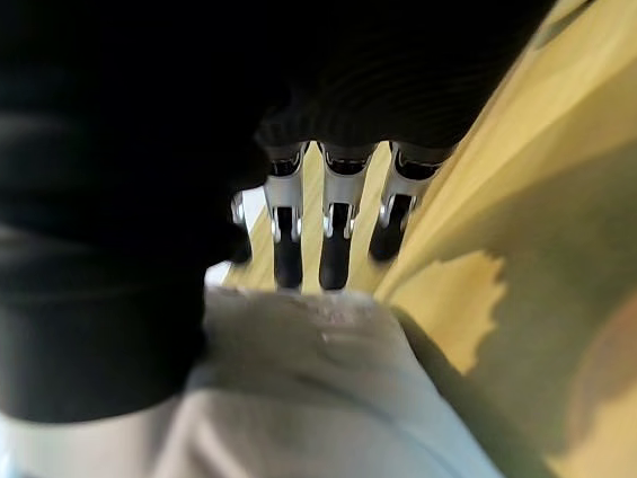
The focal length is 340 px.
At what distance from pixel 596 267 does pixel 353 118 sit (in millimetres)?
62

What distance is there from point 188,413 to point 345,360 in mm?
40

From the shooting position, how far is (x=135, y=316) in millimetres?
53

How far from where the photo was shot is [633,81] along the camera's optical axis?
8.7cm

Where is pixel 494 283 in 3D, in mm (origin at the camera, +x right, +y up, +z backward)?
(47, -12, -93)

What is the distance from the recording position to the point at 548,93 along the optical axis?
4.18 inches

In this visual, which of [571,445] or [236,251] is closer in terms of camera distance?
[236,251]

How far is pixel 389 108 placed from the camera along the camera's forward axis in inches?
2.50

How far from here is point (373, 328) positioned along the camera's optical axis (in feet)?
0.326

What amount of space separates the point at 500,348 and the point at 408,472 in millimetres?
36

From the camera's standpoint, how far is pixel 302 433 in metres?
0.073

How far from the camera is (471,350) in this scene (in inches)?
3.52

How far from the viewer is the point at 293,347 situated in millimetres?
81

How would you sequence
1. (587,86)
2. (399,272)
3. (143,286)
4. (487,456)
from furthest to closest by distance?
(399,272) → (587,86) → (487,456) → (143,286)

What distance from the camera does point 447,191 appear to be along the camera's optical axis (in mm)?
129

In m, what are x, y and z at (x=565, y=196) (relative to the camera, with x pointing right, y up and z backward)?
(0.062, 0.010, -0.088)

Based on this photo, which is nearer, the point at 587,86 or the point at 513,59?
the point at 513,59

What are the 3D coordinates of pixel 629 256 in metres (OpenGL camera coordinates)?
(0.064, -0.004, -0.072)

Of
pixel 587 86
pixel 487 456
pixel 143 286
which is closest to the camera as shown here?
pixel 143 286

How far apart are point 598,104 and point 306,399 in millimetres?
105

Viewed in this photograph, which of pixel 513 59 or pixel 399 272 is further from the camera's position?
pixel 399 272

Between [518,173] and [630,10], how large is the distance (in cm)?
5.2

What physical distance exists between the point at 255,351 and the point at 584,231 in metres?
0.081
